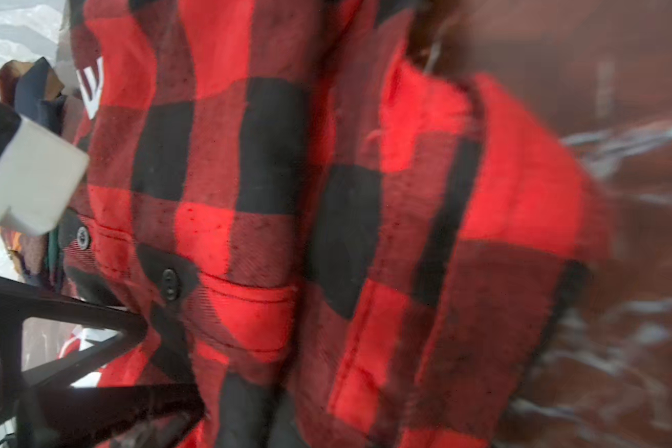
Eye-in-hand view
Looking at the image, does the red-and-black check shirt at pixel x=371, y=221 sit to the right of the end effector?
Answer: yes
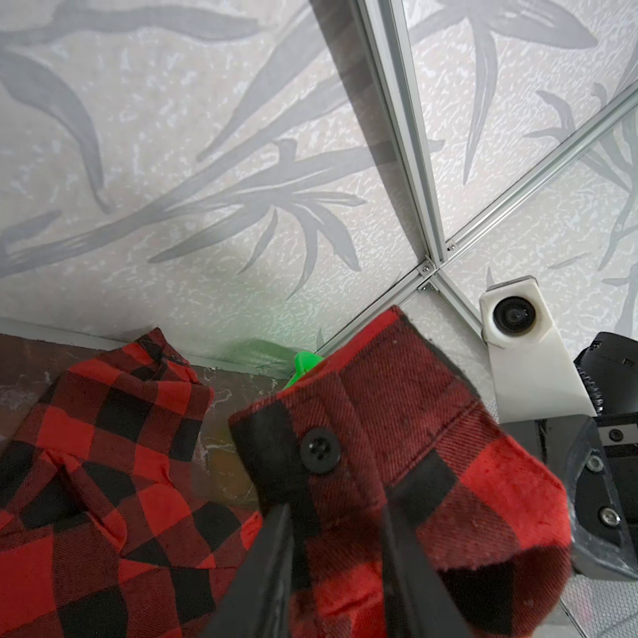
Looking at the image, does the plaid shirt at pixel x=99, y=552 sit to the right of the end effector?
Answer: no
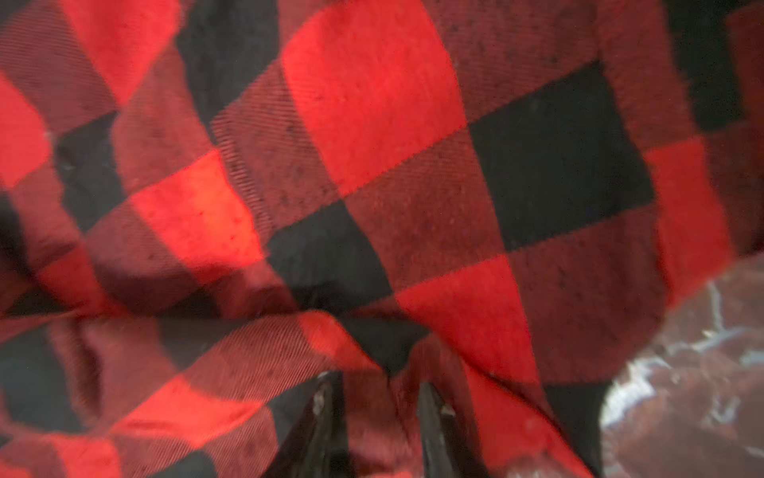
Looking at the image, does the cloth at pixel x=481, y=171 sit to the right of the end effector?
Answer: yes
